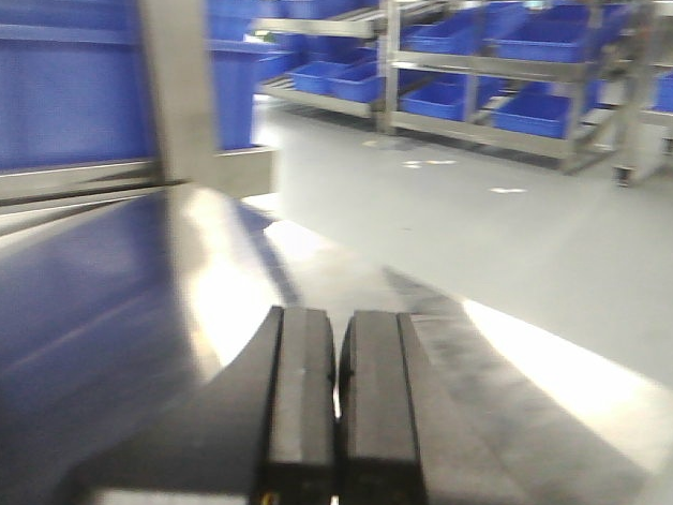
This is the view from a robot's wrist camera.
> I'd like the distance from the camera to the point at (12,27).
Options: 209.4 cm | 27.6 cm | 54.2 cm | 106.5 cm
54.2 cm
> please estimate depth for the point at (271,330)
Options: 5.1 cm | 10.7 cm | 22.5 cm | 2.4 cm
10.7 cm
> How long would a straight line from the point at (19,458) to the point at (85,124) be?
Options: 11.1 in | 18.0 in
18.0 in
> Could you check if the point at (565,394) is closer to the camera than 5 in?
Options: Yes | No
No
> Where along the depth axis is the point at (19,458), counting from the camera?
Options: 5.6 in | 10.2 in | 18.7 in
10.2 in
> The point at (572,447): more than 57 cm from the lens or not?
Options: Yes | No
No
